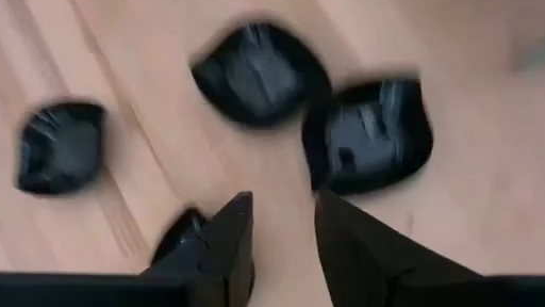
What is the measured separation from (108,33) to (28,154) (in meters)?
0.13

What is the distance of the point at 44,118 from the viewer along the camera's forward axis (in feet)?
0.94

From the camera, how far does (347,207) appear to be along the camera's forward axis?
3.63 inches

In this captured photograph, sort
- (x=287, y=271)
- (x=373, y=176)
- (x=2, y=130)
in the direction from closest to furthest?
(x=373, y=176) < (x=287, y=271) < (x=2, y=130)

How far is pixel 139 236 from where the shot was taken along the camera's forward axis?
0.985ft

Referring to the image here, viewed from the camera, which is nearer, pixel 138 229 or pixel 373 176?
pixel 373 176

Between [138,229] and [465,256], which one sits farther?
[138,229]

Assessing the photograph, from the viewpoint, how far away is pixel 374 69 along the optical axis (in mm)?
269

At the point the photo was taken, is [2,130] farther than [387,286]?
Yes

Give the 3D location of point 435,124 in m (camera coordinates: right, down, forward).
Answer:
(0.120, -0.022, 0.261)

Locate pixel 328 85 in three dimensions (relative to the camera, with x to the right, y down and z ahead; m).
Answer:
(0.042, -0.051, 0.261)

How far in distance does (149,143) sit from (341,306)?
10.02 inches

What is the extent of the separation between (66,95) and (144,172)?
4.44 inches

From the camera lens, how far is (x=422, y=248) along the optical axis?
0.229 ft

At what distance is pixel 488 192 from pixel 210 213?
21.0 cm

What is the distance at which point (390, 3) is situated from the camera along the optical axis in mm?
268

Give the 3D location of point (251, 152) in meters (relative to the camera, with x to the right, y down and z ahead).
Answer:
(-0.018, -0.001, 0.284)

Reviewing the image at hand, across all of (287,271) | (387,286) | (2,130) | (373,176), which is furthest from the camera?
(2,130)

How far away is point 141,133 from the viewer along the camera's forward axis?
30.2 cm

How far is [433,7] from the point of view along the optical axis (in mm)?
263

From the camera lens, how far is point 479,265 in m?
0.25

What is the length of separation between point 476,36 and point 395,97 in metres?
0.08

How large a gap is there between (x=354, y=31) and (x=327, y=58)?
29 mm
